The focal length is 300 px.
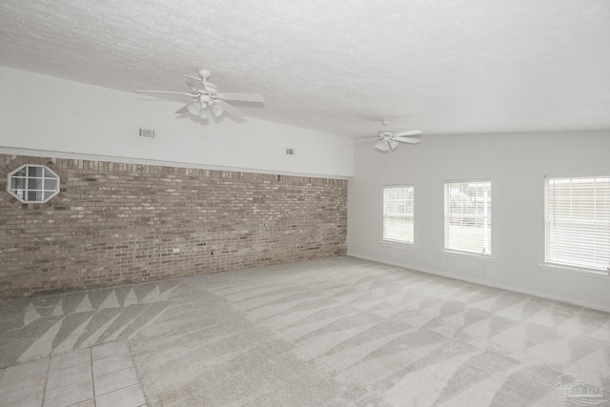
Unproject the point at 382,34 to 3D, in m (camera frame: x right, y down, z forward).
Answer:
(0.68, -1.48, 2.60)

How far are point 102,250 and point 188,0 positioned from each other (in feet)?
15.0

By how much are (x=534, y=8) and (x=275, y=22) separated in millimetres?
1921

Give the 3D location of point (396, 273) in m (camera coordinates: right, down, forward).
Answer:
(2.02, 1.53, 6.50)

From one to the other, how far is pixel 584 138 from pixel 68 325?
776 centimetres

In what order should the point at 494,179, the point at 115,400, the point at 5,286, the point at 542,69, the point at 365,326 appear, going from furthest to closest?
the point at 494,179 → the point at 5,286 → the point at 365,326 → the point at 542,69 → the point at 115,400

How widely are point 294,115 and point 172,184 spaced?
9.18 ft

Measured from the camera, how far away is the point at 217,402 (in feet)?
7.66

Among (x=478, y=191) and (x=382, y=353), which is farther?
(x=478, y=191)

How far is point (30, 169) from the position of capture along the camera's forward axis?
15.3 ft

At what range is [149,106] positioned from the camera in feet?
17.6

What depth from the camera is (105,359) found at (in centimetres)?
293

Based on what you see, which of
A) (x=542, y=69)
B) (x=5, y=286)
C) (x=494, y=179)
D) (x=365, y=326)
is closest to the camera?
(x=542, y=69)

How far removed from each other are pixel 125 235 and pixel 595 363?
6.75m

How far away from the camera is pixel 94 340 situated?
10.9 feet

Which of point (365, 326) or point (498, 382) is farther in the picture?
point (365, 326)

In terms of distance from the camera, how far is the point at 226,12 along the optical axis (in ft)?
8.24

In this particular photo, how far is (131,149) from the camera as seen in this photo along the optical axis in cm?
521

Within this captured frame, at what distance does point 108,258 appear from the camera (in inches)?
207

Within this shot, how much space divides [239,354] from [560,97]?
4.54 m

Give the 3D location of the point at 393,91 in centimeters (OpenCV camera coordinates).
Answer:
(118, -149, 395)

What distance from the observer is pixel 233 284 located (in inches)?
219

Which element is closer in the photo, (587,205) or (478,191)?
(587,205)
